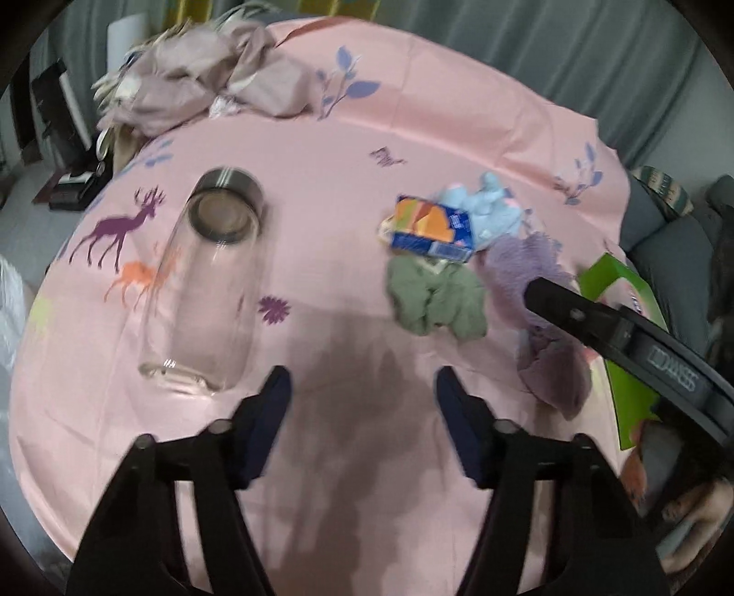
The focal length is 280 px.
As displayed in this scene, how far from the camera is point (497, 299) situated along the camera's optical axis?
0.280 m

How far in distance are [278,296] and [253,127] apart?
301mm

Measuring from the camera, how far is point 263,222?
0.823 ft

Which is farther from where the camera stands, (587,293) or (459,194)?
(587,293)

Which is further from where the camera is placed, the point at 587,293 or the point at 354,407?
the point at 587,293

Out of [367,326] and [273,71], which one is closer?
[367,326]

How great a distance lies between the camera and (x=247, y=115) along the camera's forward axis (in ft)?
1.168

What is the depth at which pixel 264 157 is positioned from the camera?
305 mm

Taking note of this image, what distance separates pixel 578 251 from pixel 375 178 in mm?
397

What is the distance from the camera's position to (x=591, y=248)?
17.76 inches

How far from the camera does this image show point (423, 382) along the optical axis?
20.9 centimetres

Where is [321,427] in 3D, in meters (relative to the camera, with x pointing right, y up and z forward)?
(-0.030, -0.084, 0.172)

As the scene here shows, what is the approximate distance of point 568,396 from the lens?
0.647ft

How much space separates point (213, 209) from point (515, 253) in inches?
11.06

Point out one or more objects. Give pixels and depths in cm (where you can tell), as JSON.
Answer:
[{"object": "pink cloth", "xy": [349, 151], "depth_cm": 36.0}, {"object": "clear glass bottle", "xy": [207, 294]}]

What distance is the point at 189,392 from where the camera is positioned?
0.152m

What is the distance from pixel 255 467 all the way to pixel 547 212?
584mm

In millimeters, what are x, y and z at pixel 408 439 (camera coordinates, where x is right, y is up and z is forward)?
(30, -98, 181)
